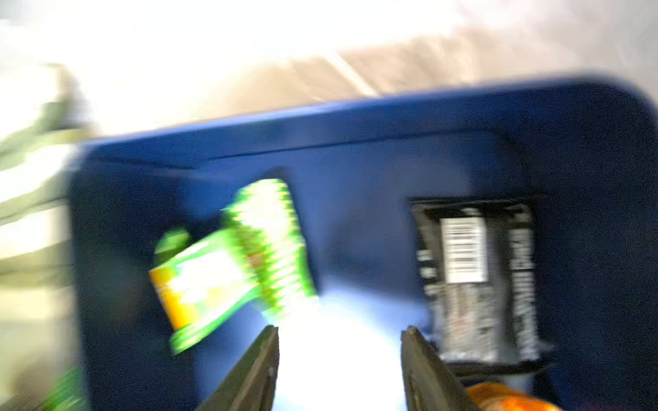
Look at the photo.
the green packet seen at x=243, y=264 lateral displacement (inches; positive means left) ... 2
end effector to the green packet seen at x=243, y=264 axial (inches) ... 1
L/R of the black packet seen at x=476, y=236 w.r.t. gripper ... right
